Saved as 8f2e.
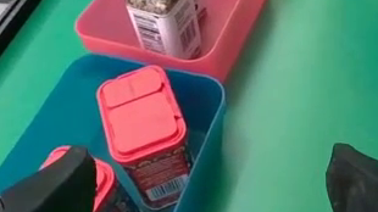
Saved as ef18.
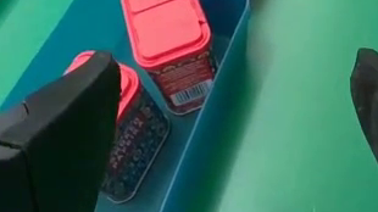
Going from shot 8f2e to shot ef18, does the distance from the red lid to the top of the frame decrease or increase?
decrease
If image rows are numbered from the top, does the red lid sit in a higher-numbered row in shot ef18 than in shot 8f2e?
no
